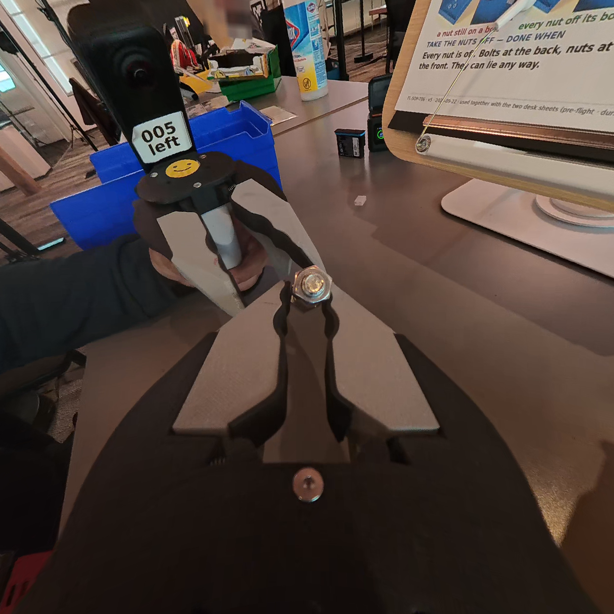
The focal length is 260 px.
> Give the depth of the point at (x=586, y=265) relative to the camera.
208 millimetres
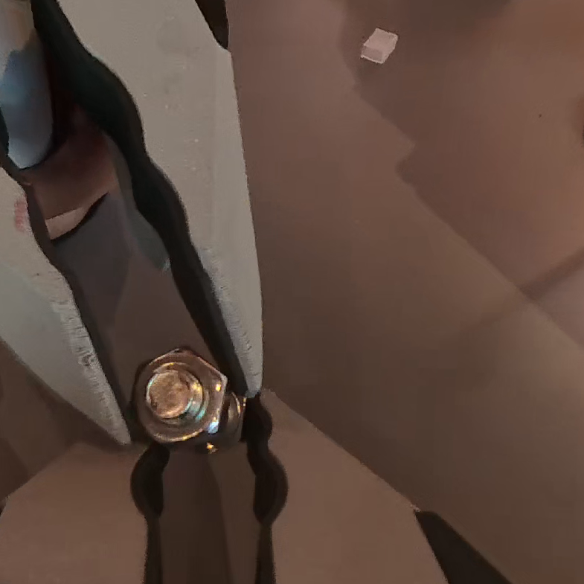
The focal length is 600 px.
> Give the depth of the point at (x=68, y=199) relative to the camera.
182 millimetres
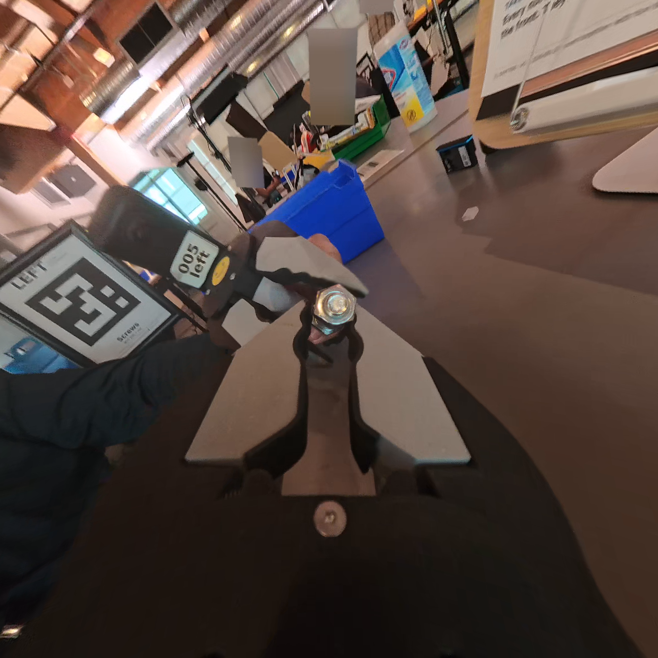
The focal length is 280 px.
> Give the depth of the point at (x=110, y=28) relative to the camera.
3230 millimetres
